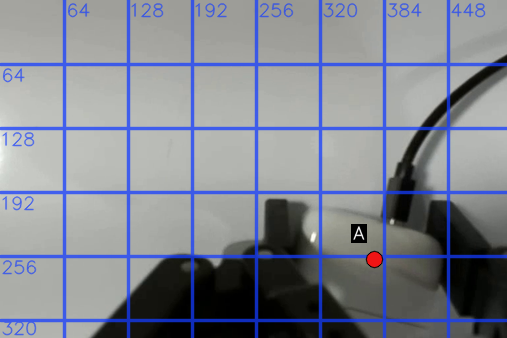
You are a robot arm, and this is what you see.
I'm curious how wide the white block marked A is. 1.1 inches
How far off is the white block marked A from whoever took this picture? Somewhere near 5.9 inches.
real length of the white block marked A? Looks like 1.7 inches.
